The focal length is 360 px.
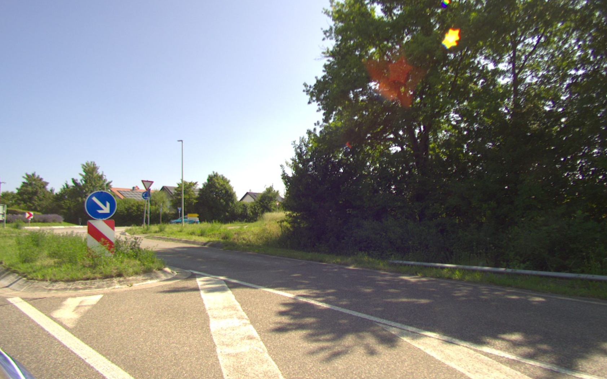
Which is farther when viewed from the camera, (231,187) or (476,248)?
(231,187)

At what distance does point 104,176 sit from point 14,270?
53.8 meters

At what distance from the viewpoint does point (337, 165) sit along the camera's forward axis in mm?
18193

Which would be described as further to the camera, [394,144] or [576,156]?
[394,144]

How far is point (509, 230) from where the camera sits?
11.9 metres

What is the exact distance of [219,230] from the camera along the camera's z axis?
73.6 feet

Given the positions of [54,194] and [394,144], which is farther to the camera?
[54,194]

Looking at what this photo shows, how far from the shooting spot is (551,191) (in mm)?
11442

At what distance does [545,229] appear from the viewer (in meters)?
10.1

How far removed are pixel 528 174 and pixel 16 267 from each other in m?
14.7

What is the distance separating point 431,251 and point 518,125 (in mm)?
5395

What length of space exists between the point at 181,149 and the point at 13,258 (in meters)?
27.4

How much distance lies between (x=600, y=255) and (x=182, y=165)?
1254 inches

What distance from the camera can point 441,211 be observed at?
561 inches

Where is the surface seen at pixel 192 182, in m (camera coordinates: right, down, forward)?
(-18.90, -1.13, 61.40)

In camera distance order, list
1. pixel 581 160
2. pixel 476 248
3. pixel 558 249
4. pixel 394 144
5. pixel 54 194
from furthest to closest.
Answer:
1. pixel 54 194
2. pixel 394 144
3. pixel 581 160
4. pixel 476 248
5. pixel 558 249

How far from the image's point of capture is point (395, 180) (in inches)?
617

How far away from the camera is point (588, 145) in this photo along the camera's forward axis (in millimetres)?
11380

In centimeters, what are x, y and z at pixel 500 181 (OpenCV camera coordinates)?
(686, -27, 1252)

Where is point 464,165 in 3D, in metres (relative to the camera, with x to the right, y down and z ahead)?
(6.30, -0.90, 14.03)

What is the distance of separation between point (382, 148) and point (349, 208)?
3758mm

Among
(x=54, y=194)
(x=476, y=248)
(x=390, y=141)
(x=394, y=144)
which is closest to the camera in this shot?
(x=476, y=248)

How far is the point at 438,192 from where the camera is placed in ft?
46.2
